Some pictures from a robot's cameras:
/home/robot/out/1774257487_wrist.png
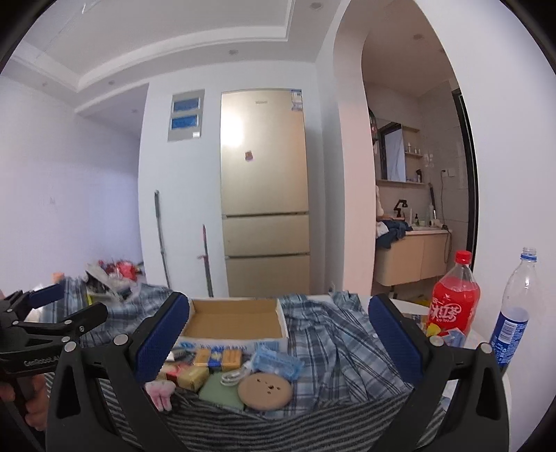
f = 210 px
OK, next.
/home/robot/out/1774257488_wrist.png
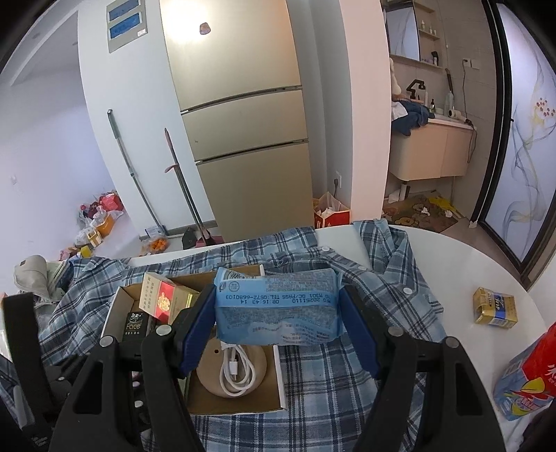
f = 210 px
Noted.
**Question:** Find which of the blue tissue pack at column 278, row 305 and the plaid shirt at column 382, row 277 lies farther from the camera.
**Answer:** The plaid shirt.

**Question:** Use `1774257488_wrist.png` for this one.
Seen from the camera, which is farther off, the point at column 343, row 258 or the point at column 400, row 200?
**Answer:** The point at column 400, row 200.

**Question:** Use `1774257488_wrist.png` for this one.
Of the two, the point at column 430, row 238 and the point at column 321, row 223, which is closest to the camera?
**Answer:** The point at column 430, row 238.

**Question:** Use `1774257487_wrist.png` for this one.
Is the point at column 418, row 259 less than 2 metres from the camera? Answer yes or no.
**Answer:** Yes.

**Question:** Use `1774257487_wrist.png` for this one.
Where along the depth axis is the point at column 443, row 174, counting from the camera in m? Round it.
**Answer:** 1.6 metres.

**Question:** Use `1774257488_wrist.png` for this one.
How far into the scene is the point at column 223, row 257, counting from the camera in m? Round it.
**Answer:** 0.4 metres.

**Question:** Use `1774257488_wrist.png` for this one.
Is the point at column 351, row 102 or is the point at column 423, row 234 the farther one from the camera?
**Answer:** The point at column 351, row 102.

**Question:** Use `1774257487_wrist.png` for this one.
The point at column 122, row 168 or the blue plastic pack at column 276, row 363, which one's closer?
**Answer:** The blue plastic pack at column 276, row 363.

